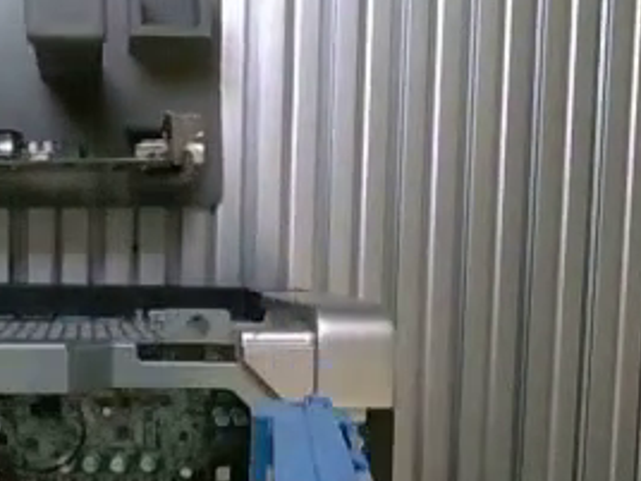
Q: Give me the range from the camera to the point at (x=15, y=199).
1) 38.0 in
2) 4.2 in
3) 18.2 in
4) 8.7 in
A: 3) 18.2 in
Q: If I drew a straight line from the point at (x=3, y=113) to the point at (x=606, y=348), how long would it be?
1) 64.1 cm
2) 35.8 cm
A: 2) 35.8 cm
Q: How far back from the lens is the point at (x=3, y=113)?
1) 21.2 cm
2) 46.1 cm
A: 2) 46.1 cm
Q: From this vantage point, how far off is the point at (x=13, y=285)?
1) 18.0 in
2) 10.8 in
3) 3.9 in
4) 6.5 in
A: 1) 18.0 in
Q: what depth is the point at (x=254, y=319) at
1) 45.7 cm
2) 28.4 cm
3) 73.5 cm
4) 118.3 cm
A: 1) 45.7 cm
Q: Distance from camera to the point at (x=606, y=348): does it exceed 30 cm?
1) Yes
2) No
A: 1) Yes
